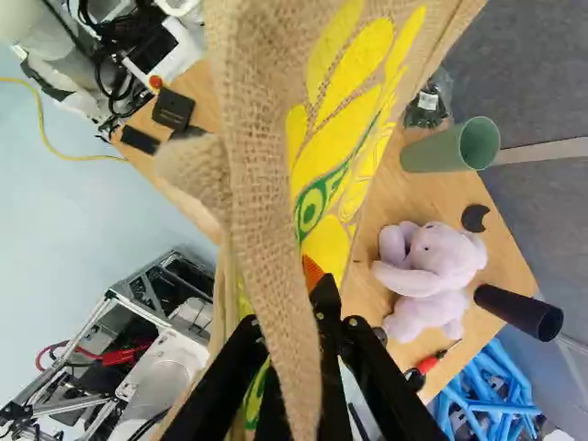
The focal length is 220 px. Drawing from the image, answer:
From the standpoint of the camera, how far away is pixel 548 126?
0.407 meters

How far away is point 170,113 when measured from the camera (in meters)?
0.412

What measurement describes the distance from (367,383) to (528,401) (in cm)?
243.3

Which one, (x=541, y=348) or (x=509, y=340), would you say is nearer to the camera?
(x=541, y=348)

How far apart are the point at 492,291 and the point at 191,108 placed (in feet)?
2.853

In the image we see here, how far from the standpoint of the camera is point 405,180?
1.775ft

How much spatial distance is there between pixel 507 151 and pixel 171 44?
889 millimetres

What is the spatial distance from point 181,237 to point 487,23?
49.43 inches

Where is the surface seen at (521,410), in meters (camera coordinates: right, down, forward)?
(1.501, 1.226, 1.413)

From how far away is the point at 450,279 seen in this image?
0.398 m

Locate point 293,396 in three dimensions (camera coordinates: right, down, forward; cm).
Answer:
(-0.3, 6.0, 7.9)

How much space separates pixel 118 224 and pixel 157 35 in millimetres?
844

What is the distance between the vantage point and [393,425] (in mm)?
86

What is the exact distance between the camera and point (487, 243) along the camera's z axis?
2.042 ft

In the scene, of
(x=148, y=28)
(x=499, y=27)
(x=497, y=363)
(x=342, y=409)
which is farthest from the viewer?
(x=497, y=363)

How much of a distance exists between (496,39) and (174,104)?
0.603 m

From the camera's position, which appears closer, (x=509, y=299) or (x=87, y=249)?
(x=509, y=299)

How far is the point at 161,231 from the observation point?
1.082m

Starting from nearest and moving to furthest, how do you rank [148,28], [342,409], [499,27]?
[342,409] < [499,27] < [148,28]

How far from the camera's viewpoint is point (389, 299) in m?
0.590

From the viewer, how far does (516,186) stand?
55.4cm

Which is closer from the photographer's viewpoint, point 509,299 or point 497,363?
point 509,299

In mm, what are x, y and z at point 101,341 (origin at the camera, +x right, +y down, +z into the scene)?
(-620, 347, 671)
